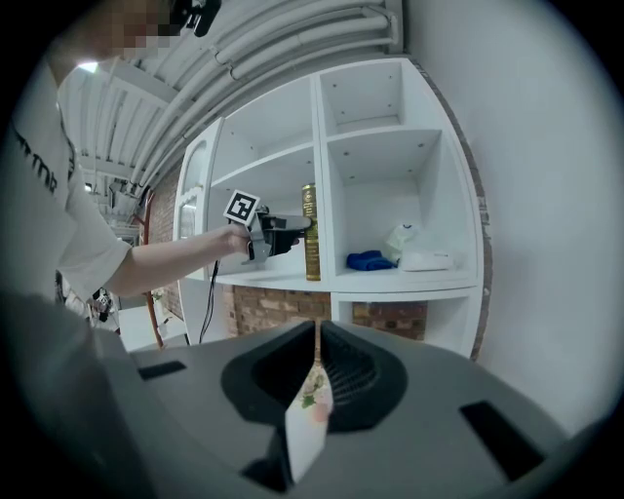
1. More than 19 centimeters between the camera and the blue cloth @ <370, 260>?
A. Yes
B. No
A. Yes
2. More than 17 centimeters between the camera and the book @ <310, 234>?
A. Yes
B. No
A. Yes
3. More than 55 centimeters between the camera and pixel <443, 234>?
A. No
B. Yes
A. No
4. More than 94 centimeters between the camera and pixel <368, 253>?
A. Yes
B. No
B. No
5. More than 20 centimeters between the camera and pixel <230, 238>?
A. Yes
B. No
A. Yes
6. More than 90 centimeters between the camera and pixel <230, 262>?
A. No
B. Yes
A. No
